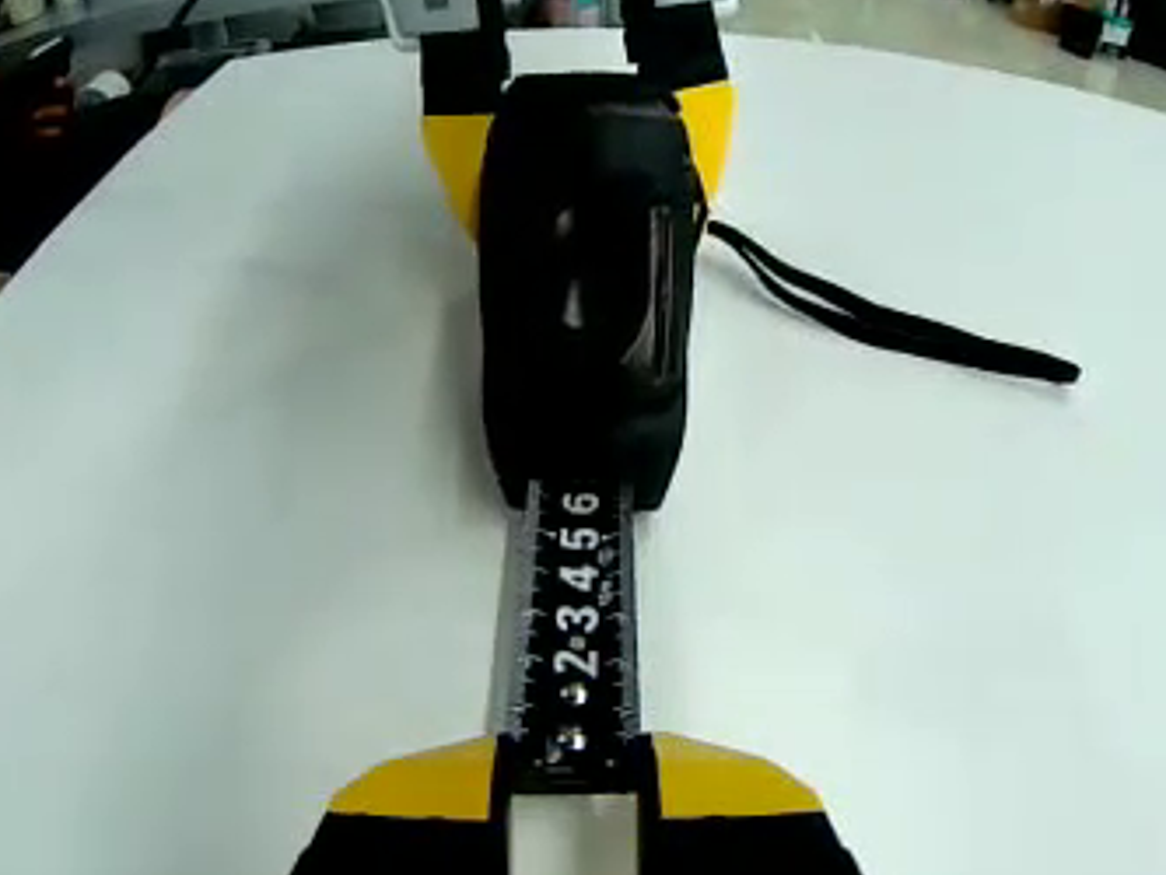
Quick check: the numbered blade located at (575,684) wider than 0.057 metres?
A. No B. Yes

A.

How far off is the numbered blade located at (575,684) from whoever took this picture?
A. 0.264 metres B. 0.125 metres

B.

